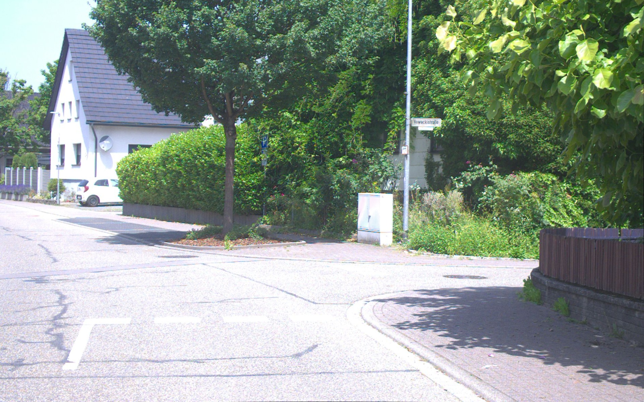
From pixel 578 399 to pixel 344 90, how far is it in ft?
79.1

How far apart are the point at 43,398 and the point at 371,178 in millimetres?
19940

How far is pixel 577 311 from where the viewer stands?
1229 centimetres

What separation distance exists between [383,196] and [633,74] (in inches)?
699

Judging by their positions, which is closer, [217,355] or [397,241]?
[217,355]

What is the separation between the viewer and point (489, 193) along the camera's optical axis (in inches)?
1015

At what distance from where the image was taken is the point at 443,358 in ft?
32.1

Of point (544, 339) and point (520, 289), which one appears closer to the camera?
point (544, 339)

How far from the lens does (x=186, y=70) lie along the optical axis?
88.4 ft

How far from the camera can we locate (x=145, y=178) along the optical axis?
1773 inches

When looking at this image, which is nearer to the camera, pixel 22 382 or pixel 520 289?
pixel 22 382

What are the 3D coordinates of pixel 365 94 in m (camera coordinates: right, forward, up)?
(1.24, 31.55, 2.80)

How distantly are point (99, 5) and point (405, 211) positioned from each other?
26.7ft

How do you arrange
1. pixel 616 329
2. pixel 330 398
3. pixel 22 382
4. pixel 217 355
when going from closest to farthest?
1. pixel 330 398
2. pixel 22 382
3. pixel 217 355
4. pixel 616 329

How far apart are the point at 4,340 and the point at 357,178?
18699 mm

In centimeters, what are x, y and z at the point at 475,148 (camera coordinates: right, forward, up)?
(354, 2621, 110)

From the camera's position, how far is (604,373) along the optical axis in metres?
8.88

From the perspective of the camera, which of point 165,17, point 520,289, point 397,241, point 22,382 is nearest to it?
point 22,382

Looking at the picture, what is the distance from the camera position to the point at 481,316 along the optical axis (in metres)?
12.8

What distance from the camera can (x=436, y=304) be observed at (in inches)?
557

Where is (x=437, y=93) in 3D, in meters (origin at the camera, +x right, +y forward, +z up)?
(2.83, 27.74, 2.49)

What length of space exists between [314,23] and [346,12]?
869 millimetres

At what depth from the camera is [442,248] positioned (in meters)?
24.1
